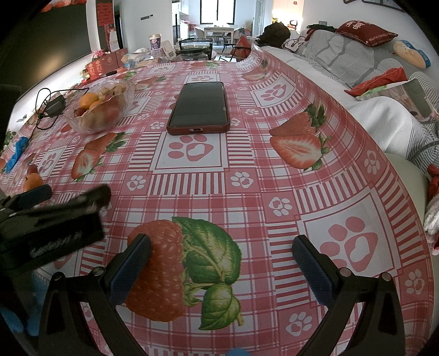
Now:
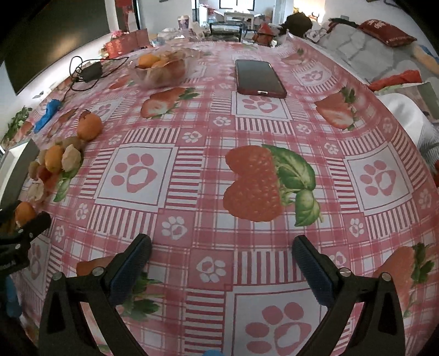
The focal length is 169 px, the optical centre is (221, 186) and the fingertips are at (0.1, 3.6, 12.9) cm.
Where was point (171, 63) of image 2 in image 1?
[104, 103]
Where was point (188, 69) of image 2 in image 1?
[127, 106]
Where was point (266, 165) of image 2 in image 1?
[171, 251]
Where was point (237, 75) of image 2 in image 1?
[175, 107]
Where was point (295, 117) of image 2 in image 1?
[233, 162]
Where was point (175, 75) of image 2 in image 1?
[107, 118]
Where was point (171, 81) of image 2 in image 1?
[104, 126]
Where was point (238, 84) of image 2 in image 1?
[169, 122]
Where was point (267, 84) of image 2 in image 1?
[207, 115]
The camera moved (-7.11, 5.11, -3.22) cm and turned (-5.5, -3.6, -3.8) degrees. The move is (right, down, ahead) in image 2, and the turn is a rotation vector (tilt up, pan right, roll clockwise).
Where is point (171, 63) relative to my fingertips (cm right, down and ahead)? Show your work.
Match in image 1: (104, 103)
Lens distortion: too large to triangulate
Estimated depth ~ 18.9 cm
Right of the camera ~ -7.1 cm
Down from the camera ~ -17.9 cm
Offset = (right, down, depth) - fingertips = (-7.1, -17.9, 18.9) - (0.1, 3.6, 12.9) = (-7.2, -21.5, 6.0) cm
Between the fingers? no
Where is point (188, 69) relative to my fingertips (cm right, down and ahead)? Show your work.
Match in image 1: (127, 106)
Lens distortion: too large to triangulate
Estimated depth ~ 21.7 cm
Right of the camera ~ -5.1 cm
Down from the camera ~ -18.4 cm
Offset = (right, down, depth) - fingertips = (-5.1, -18.4, 21.7) - (0.1, 3.6, 12.9) = (-5.2, -22.0, 8.8) cm
Between the fingers? no
